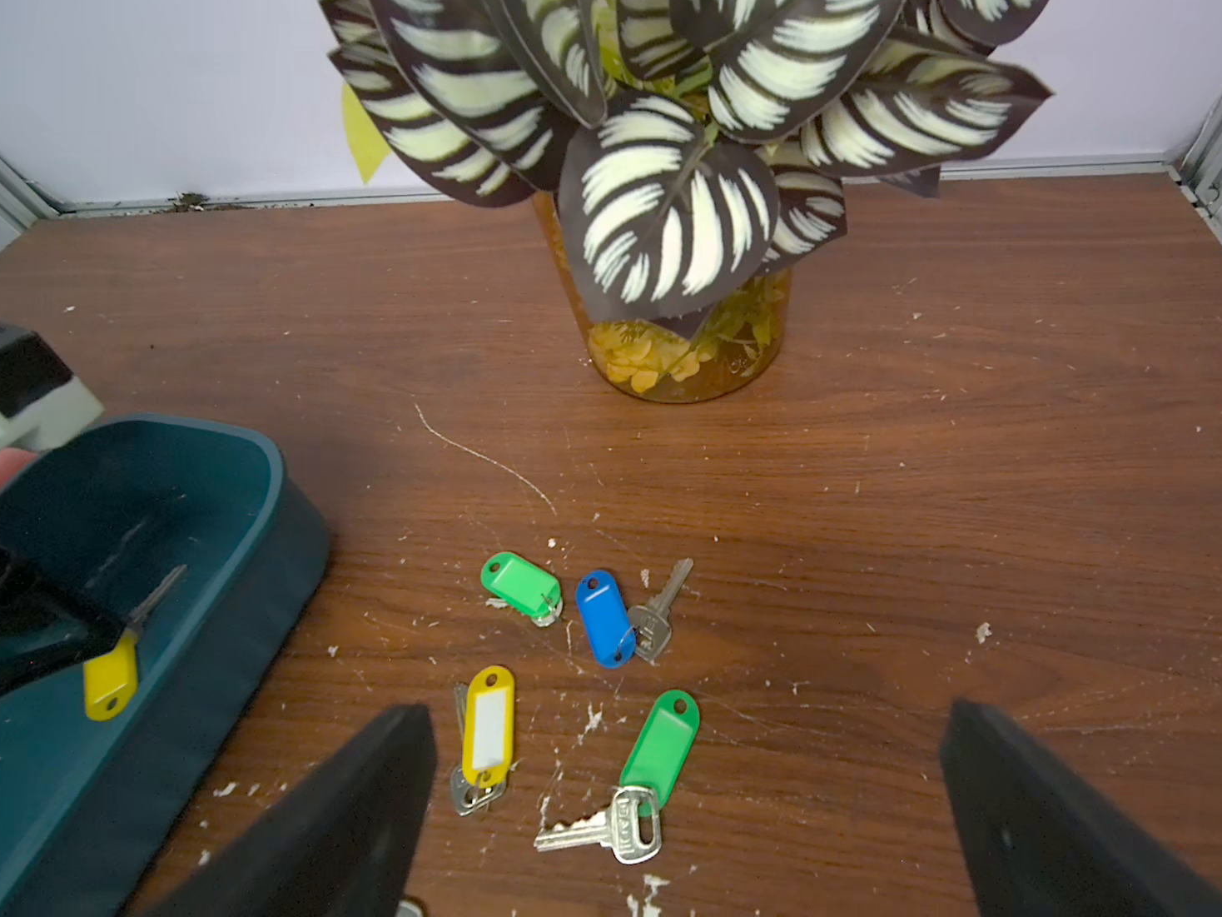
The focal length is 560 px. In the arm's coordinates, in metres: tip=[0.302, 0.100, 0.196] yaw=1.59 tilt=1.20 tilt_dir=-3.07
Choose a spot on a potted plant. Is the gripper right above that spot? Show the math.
Potted plant: pixel (659, 75)
Going straight down, the gripper lands at: (727, 870)
Offset right in the image ~ 0.002 m
Offset up in the image ~ 0.147 m
Image right, in the arm's axes = (cos(yaw), sin(yaw)) = (cos(1.59), sin(1.59)) = (-0.019, 1.000)
Image up, in the arm's axes = (-sin(yaw), cos(yaw)) = (-1.000, -0.019)
Move = offset right * image right + offset up * image up = 0.002 * (-0.019, 1.000) + 0.147 * (-1.000, -0.019) = (-0.147, -0.001) m
Target = tip + move = (0.302, 0.100) + (-0.147, -0.001) = (0.155, 0.099) m
Distance to move = sqrt((-0.147)**2 + (-0.001)**2) = 0.147 m
Lined up (within 0.02 m)? 0.147 >= 0.02, so no
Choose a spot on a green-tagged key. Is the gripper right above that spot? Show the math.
Green-tagged key: pixel (665, 741)
Going straight down, the gripper lands at: (727, 870)
Offset right in the image ~ -0.025 m
Offset up in the image ~ 0.043 m
Image right, in the arm's axes = (cos(yaw), sin(yaw)) = (cos(1.59), sin(1.59)) = (-0.019, 1.000)
Image up, in the arm's axes = (-sin(yaw), cos(yaw)) = (-1.000, -0.019)
Move = offset right * image right + offset up * image up = -0.025 * (-0.019, 1.000) + 0.043 * (-1.000, -0.019) = (-0.043, -0.026) m
Target = tip + move = (0.302, 0.100) + (-0.043, -0.026) = (0.259, 0.074) m
Distance to move = sqrt((-0.043)**2 + (-0.026)**2) = 0.050 m
Lined up (within 0.02 m)? 0.050 >= 0.02, so no
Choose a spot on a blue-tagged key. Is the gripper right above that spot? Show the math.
Blue-tagged key: pixel (609, 630)
Going straight down, the gripper lands at: (727, 870)
Offset right in the image ~ -0.053 m
Offset up in the image ~ 0.091 m
Image right, in the arm's axes = (cos(yaw), sin(yaw)) = (cos(1.59), sin(1.59)) = (-0.019, 1.000)
Image up, in the arm's axes = (-sin(yaw), cos(yaw)) = (-1.000, -0.019)
Move = offset right * image right + offset up * image up = -0.053 * (-0.019, 1.000) + 0.091 * (-1.000, -0.019) = (-0.090, -0.055) m
Target = tip + move = (0.302, 0.100) + (-0.090, -0.055) = (0.212, 0.045) m
Distance to move = sqrt((-0.090)**2 + (-0.055)**2) = 0.105 m
Lined up (within 0.02 m)? 0.105 >= 0.02, so no
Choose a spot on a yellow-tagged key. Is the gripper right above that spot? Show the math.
Yellow-tagged key: pixel (487, 724)
Going straight down, the gripper lands at: (727, 870)
Offset right in the image ~ -0.110 m
Offset up in the image ~ 0.051 m
Image right, in the arm's axes = (cos(yaw), sin(yaw)) = (cos(1.59), sin(1.59)) = (-0.019, 1.000)
Image up, in the arm's axes = (-sin(yaw), cos(yaw)) = (-1.000, -0.019)
Move = offset right * image right + offset up * image up = -0.110 * (-0.019, 1.000) + 0.051 * (-1.000, -0.019) = (-0.049, -0.111) m
Target = tip + move = (0.302, 0.100) + (-0.049, -0.111) = (0.253, -0.011) m
Distance to move = sqrt((-0.049)**2 + (-0.111)**2) = 0.121 m
Lined up (within 0.02 m)? 0.121 >= 0.02, so no
